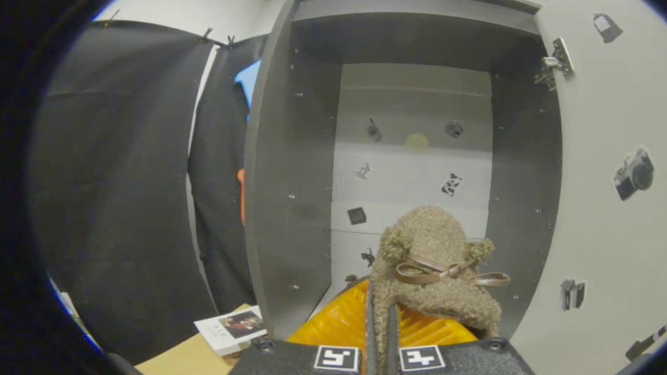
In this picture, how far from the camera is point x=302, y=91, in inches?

13.3 inches

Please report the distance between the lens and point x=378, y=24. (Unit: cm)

26.5 centimeters

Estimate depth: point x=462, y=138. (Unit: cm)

44.9 centimeters

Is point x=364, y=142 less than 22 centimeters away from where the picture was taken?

no

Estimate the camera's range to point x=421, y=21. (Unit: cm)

23.6 centimeters

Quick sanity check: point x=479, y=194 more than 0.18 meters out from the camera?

yes

